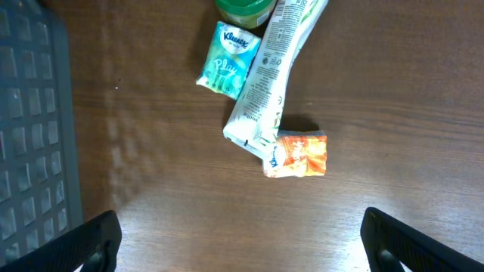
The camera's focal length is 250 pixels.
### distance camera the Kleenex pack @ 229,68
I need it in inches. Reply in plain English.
The Kleenex pack @ 229,68 has a depth from the camera of 11 inches.

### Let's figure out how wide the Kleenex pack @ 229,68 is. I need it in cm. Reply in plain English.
The Kleenex pack @ 229,68 has a width of 5 centimeters.

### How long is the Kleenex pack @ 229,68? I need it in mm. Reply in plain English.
The maximum extent of the Kleenex pack @ 229,68 is roughly 75 millimeters.

